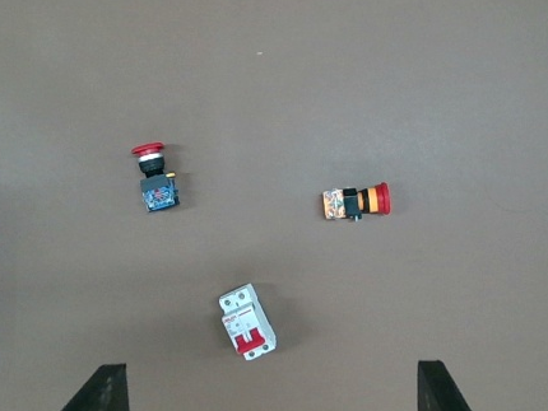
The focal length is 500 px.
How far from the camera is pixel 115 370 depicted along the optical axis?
14.5 centimetres

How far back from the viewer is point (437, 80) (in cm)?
58.7

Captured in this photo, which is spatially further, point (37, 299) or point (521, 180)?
point (37, 299)

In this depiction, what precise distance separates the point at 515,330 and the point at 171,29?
0.559m

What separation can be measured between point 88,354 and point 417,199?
0.444 m

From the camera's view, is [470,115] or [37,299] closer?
[470,115]

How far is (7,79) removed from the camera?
620 mm

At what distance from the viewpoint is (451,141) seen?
587mm

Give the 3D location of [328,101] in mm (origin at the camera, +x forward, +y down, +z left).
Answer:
(596, -128, -67)

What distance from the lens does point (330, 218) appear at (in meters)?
0.579

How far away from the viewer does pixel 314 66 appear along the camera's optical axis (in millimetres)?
596

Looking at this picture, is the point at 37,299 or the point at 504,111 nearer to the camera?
the point at 504,111

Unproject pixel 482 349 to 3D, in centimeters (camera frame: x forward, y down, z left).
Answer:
(58.8, 17.5, -25.4)

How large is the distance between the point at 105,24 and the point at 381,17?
13.38 inches

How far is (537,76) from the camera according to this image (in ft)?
1.897

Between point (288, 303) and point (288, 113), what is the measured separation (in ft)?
0.758

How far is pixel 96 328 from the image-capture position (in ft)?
2.029

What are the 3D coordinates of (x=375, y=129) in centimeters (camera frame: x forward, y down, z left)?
(59.3, -9.3, -12.4)

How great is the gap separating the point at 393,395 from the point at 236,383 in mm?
191

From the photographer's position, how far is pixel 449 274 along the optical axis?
0.589 meters

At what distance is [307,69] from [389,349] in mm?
356
